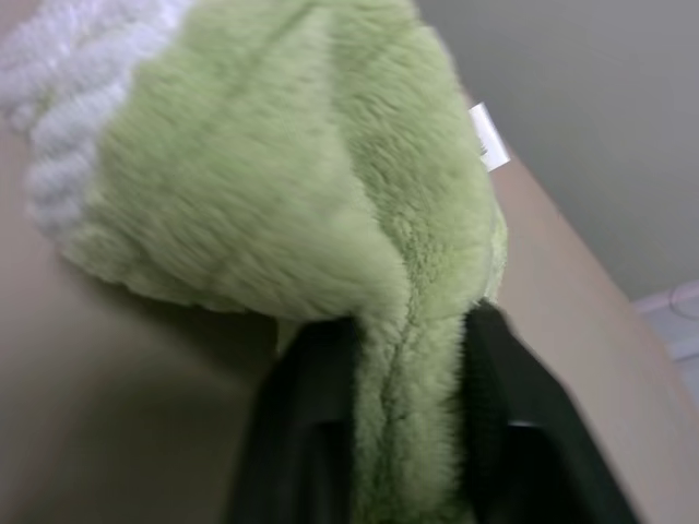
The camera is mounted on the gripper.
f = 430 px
Q: Check whether the point at 138,274 lies at a greater depth than the point at 154,161.
A. Yes
B. No
A: A. Yes
Q: Kindly provide the distance between the point at 154,161 and the point at 474,300.
A. 112 millimeters
B. 57 millimeters
A: B. 57 millimeters
Q: Estimate the camera's range to the point at 372,243.
A. 72 millimeters
B. 40 millimeters
C. 22 millimeters
A: A. 72 millimeters
Q: How far is the point at 416,438 to the point at 138,274?
A. 13 millimeters
B. 130 millimeters
C. 28 millimeters
D. 61 millimeters
A: D. 61 millimeters
Q: Estimate the camera's range to the point at 416,438.
A. 35 millimeters
B. 49 millimeters
C. 69 millimeters
D. 97 millimeters
A: C. 69 millimeters
Q: Say the depth of the point at 315,325.
A. 50 millimeters
B. 72 millimeters
A: B. 72 millimeters
